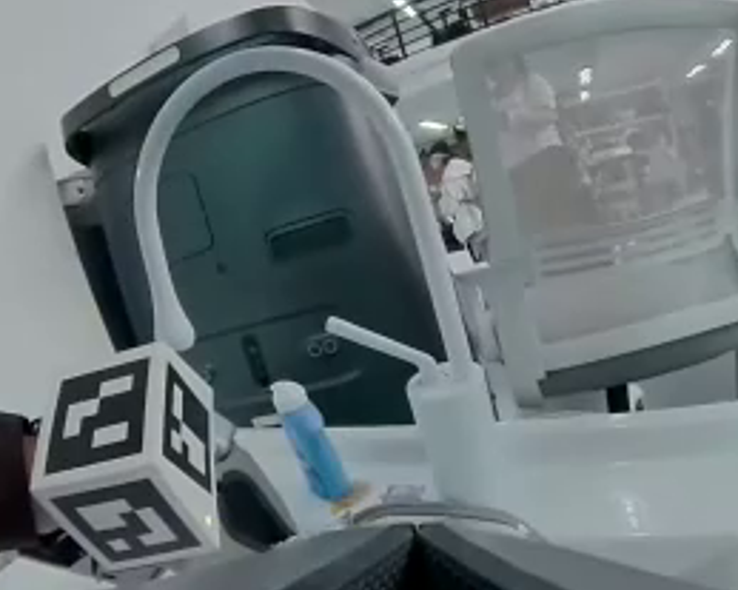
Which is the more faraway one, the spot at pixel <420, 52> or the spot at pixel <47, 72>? the spot at pixel <420, 52>
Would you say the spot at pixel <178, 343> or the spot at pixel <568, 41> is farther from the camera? the spot at pixel <568, 41>
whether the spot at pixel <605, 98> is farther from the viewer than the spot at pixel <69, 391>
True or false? true
